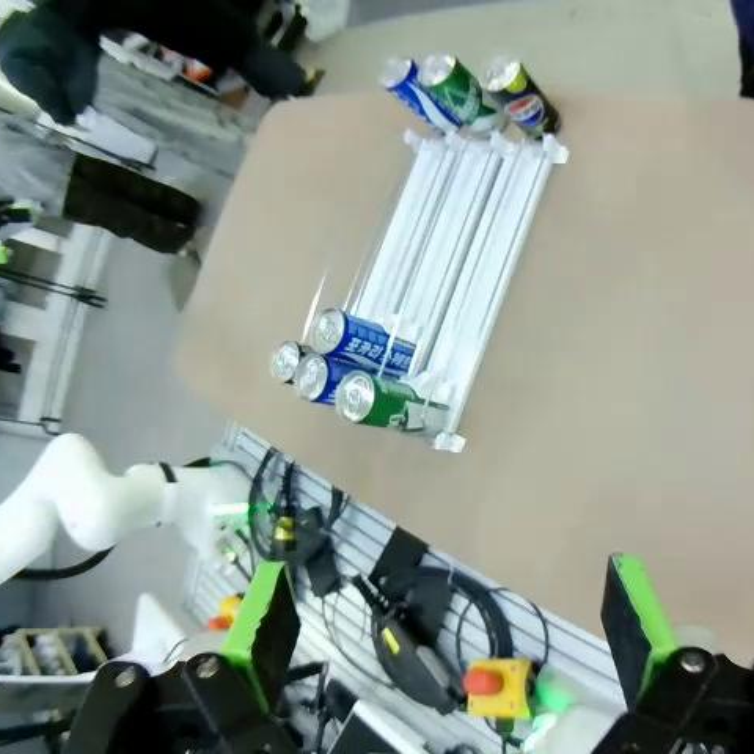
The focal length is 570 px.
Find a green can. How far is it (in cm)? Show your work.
Pixel: (368, 399)
Edges: (386, 426), (398, 382)
Apparent size = √((398 - 386)² + (426 - 382)²) = 46 px
True size ≈ 4.6 cm
Depth = focal length · true size / apparent size = 570 · 4.6 / 46 = 57.0 cm
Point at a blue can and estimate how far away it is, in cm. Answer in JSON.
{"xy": [399, 77], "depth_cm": 63.0}
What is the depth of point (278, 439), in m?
0.828
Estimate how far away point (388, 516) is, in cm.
69.2
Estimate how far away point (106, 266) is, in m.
3.600
